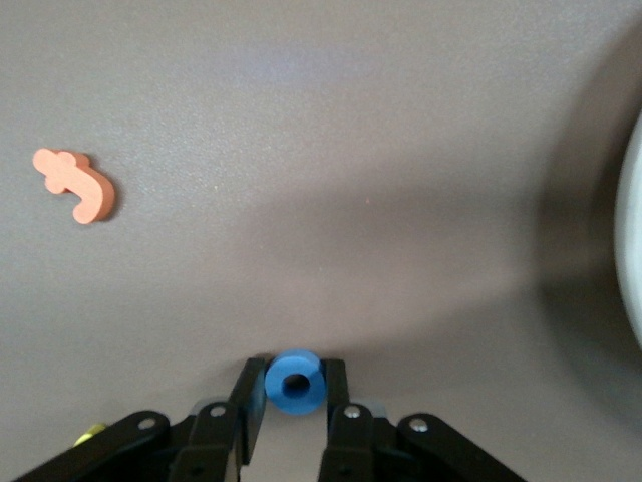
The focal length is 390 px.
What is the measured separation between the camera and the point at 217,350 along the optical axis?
160 millimetres

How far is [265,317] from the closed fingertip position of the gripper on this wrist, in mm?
33

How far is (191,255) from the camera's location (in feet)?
0.504

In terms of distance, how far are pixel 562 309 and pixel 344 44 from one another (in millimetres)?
128

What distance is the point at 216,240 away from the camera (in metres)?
0.152

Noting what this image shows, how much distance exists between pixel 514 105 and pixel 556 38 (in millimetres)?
26

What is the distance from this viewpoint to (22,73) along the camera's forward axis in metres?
0.146

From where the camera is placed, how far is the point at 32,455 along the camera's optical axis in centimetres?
17.3

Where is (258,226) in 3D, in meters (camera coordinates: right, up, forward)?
(-0.025, 0.006, 0.150)

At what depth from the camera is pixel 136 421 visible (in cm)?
11.0

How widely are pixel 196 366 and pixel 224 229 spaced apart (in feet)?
0.194

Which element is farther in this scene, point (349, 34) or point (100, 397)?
point (100, 397)

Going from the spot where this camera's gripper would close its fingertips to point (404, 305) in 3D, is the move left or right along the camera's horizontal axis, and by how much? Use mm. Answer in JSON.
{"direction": "right", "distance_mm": 43}

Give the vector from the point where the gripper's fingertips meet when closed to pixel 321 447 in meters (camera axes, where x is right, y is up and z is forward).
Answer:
(0.010, -0.027, 0.000)

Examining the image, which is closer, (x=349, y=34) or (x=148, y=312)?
(x=349, y=34)

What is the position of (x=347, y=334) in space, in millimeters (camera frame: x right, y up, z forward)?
(10, -37, 155)

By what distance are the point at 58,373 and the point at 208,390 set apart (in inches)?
2.59

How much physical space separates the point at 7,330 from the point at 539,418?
0.737 ft

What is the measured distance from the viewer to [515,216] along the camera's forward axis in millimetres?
143

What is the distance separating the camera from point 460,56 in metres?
0.137

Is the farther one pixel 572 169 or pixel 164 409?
pixel 164 409

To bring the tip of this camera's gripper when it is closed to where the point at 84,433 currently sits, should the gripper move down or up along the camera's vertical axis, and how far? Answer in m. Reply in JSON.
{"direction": "down", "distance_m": 0.024}

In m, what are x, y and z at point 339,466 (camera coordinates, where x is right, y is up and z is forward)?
(0.004, -0.051, 0.088)

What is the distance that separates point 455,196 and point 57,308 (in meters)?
0.167

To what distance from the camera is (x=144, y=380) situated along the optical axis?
0.164m
